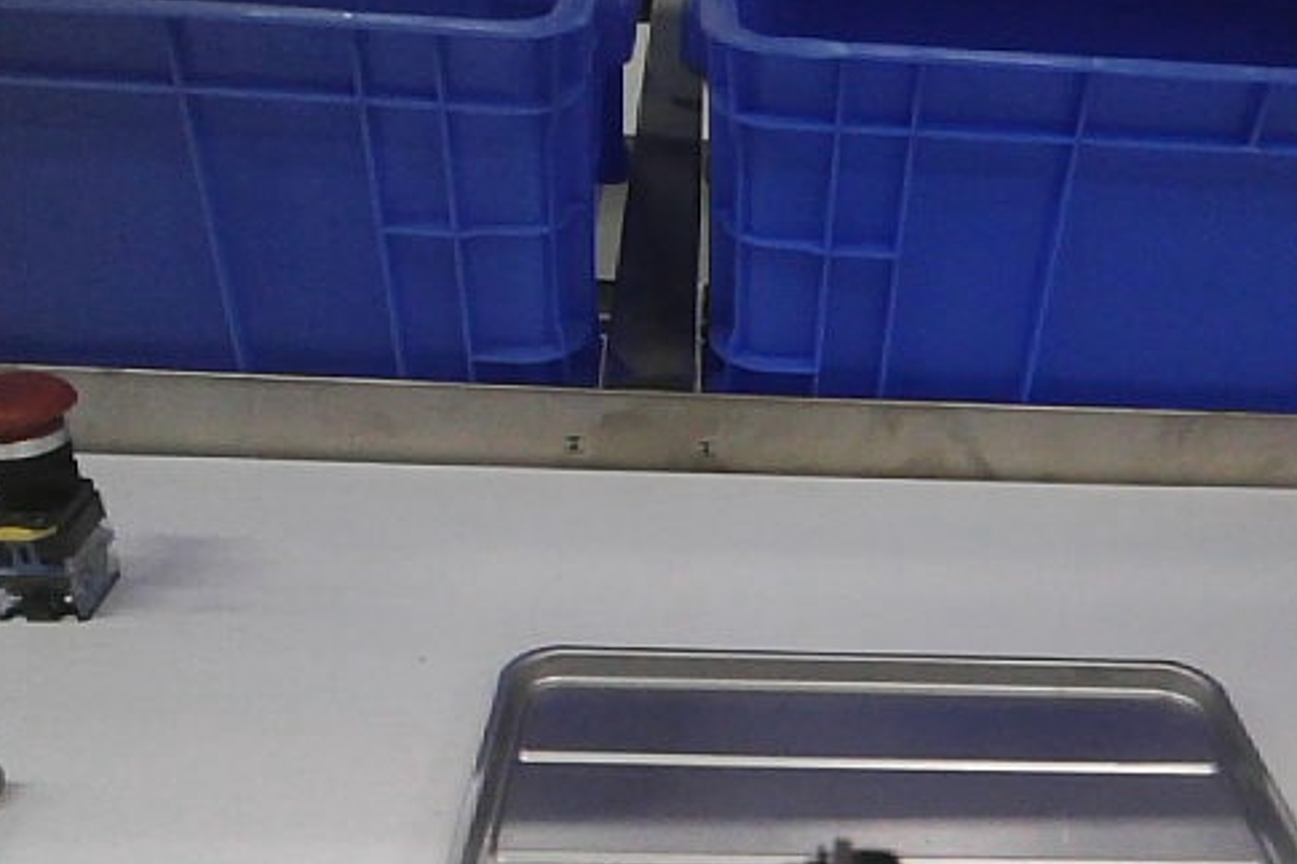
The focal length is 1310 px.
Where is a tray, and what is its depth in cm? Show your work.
Position in the image: (1095, 835)
Endpoints: (464, 824), (1296, 829)
Size in pixels = √((1296 − 464)² + (829 − 824)²) = 832 px
Real size ≈ 23.8 cm
Distance = focal length × real size / size in pixels = 1310 × 23.8 / 832 = 37.5 cm
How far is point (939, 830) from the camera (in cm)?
38.2
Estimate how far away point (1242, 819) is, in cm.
39.4
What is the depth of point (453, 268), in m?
0.53
